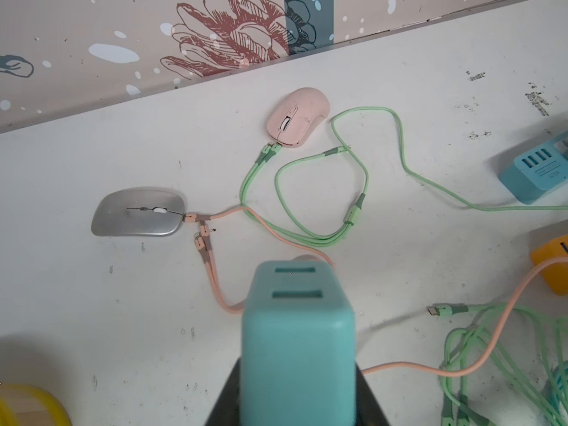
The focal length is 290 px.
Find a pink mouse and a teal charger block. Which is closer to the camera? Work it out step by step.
Pink mouse: at (302, 110), depth ≈ 39.1 cm
Teal charger block: at (297, 407), depth ≈ 6.3 cm
Comparison: 6.3 < 39.1
Closer to the camera: teal charger block
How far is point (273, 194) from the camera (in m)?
0.371
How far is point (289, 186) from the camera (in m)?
0.377
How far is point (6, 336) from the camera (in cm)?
30.2
